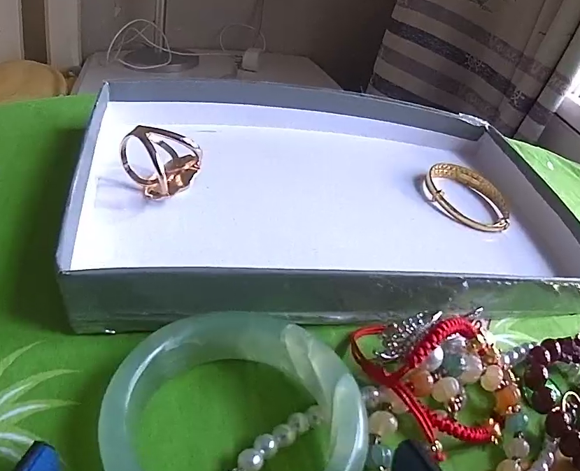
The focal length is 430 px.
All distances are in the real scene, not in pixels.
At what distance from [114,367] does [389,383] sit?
0.091 metres

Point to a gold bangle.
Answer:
(467, 194)

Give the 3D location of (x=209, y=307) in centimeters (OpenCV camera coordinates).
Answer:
(-2.7, 2.4, 14.1)

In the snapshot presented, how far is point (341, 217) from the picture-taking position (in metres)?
0.220

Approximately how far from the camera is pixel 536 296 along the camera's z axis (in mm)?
186

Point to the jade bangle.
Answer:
[232, 432]

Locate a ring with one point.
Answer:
[159,163]

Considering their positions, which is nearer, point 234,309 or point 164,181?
point 234,309

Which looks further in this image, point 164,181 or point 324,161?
point 324,161

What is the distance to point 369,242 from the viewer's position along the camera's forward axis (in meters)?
0.210

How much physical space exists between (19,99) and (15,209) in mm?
584

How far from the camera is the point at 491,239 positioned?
0.803 ft

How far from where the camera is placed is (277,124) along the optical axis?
0.282 metres

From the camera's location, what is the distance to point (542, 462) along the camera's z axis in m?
0.130

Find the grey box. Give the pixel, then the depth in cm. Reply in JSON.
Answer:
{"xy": [334, 295], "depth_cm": 15.2}

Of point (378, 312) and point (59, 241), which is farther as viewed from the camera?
point (378, 312)

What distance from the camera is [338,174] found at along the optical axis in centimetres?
25.4

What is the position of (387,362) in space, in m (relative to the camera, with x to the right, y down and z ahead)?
(0.033, 0.040, 0.135)

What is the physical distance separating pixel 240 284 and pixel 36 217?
0.375 ft

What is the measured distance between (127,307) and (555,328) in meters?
0.214

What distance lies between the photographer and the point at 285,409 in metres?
0.133
